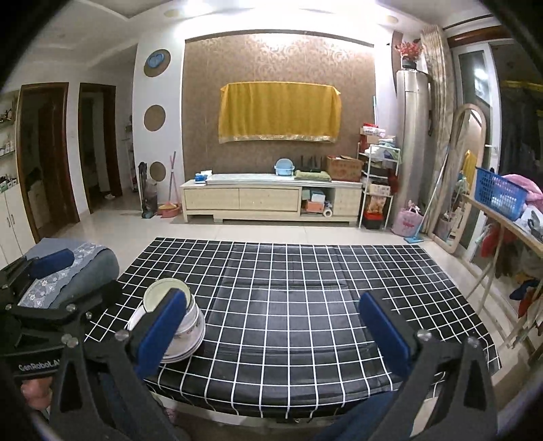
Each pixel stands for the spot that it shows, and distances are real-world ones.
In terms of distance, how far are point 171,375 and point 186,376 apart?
3.1 cm

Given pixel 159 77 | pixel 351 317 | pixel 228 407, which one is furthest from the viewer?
pixel 159 77

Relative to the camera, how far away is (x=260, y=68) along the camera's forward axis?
1.57 metres

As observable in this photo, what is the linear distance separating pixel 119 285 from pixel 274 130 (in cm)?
181.6

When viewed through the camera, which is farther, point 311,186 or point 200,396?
point 311,186

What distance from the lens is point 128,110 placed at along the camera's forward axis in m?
2.17

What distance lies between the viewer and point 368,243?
5.494 feet

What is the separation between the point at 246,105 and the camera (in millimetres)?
1697

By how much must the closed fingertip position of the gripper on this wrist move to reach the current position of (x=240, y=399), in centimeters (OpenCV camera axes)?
(-5.9, 25.7, 14.2)

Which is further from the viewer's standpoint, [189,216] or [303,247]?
[189,216]

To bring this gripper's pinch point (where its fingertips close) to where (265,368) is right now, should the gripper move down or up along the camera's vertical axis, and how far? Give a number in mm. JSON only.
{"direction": "down", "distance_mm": 228}

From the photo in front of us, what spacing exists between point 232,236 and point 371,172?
1.39 metres

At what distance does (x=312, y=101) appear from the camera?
1704mm

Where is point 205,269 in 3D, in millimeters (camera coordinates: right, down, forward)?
(-210, 118, 615)

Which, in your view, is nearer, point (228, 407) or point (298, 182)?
point (228, 407)

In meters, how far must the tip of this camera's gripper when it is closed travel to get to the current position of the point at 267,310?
0.39

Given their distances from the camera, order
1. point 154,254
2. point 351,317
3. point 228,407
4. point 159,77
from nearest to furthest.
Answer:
1. point 228,407
2. point 351,317
3. point 154,254
4. point 159,77

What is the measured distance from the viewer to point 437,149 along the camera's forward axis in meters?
1.52

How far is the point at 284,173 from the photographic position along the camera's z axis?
195.6 centimetres

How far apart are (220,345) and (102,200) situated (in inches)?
145.92

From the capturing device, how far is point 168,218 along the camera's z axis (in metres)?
1.99

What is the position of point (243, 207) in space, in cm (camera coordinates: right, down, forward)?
(-27.3, -22.1, 187.9)

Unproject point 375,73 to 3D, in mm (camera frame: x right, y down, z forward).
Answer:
(1118, -1733, 1574)

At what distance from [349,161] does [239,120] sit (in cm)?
112.0

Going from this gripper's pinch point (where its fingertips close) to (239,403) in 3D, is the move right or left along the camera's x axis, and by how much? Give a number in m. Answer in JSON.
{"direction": "left", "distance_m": 0.060}

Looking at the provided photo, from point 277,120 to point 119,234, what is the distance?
1924mm

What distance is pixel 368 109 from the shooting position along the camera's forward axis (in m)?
1.77
